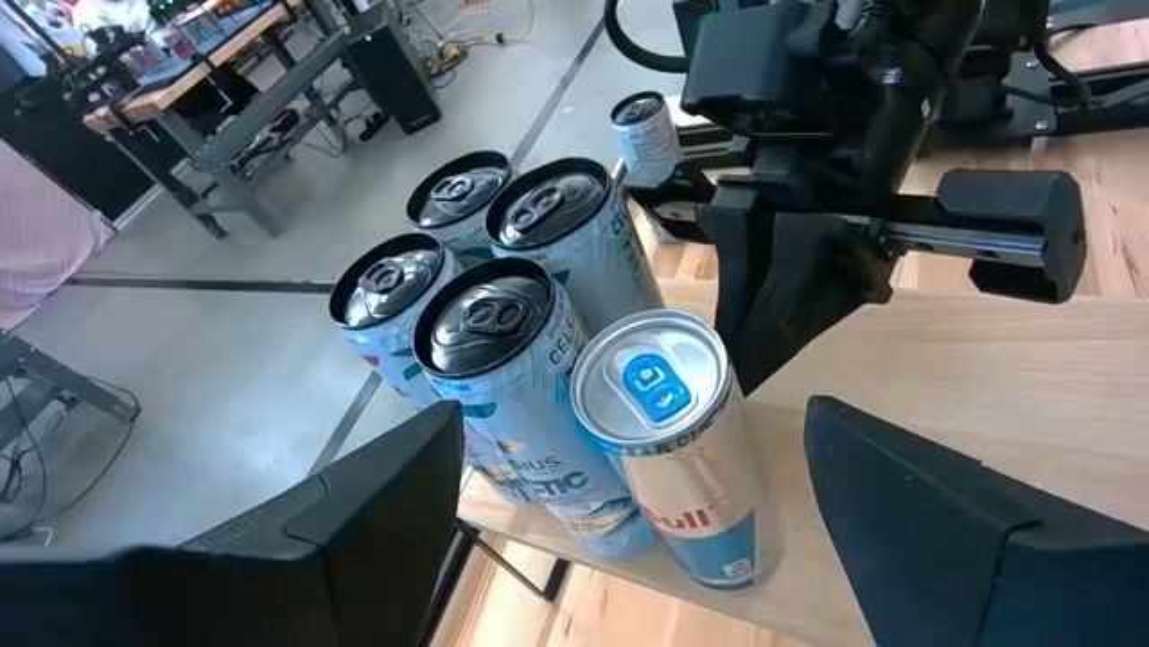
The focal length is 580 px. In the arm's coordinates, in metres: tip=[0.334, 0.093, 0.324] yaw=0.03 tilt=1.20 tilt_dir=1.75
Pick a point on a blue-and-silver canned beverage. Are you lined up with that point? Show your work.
Blue-and-silver canned beverage: at (388, 284)
Where the gripper would land if it went straight down: below the picture
Gap right in the picture ≈ -0.102 m
Gap up in the picture ≈ 0.115 m
Picture right, in the arm's axes = (cos(yaw), sin(yaw)) = (cos(0.03), sin(0.03)) = (1.000, 0.030)
Picture up, in the arm's axes = (-sin(yaw), cos(yaw)) = (-0.030, 1.000)
Move = gap right · picture right + gap up · picture up = -0.102 · (1.000, 0.030) + 0.115 · (-0.030, 1.000) = (-0.105, 0.112) m
New position = tip + move = (0.334, 0.093) + (-0.105, 0.112) = (0.229, 0.205) m
Distance to move = √((-0.105)² + 0.112²) = 0.154 m
Lined up (within 0.02 m)? 0.154 ≥ 0.02, so no
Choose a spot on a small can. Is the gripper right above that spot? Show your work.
Small can: at (561, 223)
Where the gripper would land if it went straight down: below the picture
Gap right in the picture ≈ -0.027 m
Gap up in the picture ≈ 0.117 m
Picture right, in the arm's axes = (cos(yaw), sin(yaw)) = (cos(0.03), sin(0.03)) = (1.000, 0.030)
Picture up, in the arm's axes = (-sin(yaw), cos(yaw)) = (-0.030, 1.000)
Move = gap right · picture right + gap up · picture up = -0.027 · (1.000, 0.030) + 0.117 · (-0.030, 1.000) = (-0.031, 0.116) m
New position = tip + move = (0.334, 0.093) + (-0.031, 0.116) = (0.303, 0.209) m
Distance to move = √((-0.031)² + 0.116²) = 0.120 m
Lined up (within 0.02 m)? 0.120 ≥ 0.02, so no
